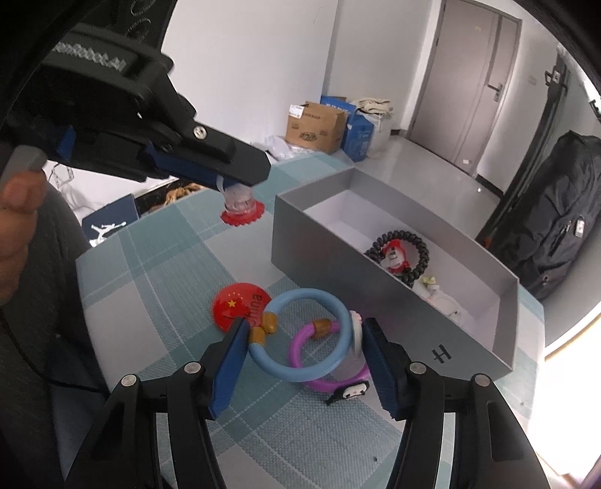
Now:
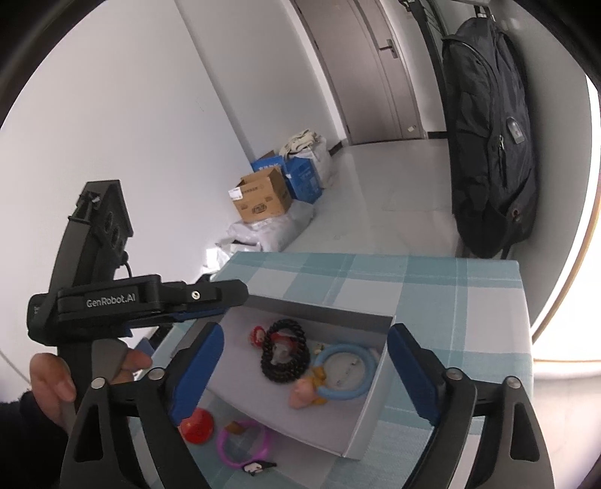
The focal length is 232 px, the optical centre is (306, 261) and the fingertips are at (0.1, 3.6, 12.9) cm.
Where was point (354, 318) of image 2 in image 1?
[481, 264]
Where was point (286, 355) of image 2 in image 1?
[401, 268]
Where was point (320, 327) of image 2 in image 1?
[444, 259]
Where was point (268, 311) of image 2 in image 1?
[390, 214]
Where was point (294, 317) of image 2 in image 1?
[423, 236]
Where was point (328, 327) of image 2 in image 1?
[451, 264]
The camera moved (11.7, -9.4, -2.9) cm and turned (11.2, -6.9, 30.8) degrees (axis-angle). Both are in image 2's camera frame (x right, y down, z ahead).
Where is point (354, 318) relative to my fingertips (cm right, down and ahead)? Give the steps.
Same point in image 1: (481, 264)
Lens distortion: too large to triangulate
Depth by eye ~ 16.4 cm
Right of the camera = (x - centre x) * depth / focal length = (354 - 306) * 16.4 / 232 = 3.4 cm
Down from the camera = (y - centre y) * depth / focal length = (318 - 261) * 16.4 / 232 = 4.0 cm
From the fingertips = (right, down, depth) - fingertips = (3.4, 4.0, 16.4) - (0.1, 3.6, 12.9) = (3.3, 0.4, 3.5) cm
If I closed now, would that point be between the fingertips? no
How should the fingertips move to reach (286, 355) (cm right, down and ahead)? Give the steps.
Same point in image 1: (401, 268)
Lens distortion: small
Corrected for the turn = (401, 268) rotated by (-11.2, 6.9, -30.8) degrees = (436, 253)
Shift in x = 436 - 286 = 150 px
Pixels from centre = 436 - 306 = 130 px
Depth = (focal length * move right - pixels from centre * move ahead) / shift = (232 * 11.7 - 130 * (-2.9)) / 150 = (2714.4 - (-377)) / 150 = 3091.4 / 150 = 20.6 cm
Right of the camera ~ -1.9 cm
Down from the camera ~ 8.8 cm
From the fingertips = (right, down, depth) - fingertips = (-1.9, 8.8, 20.6) - (0.1, 3.6, 12.9) = (-2.0, 5.2, 7.7) cm
If I closed now, would that point be between the fingertips? no
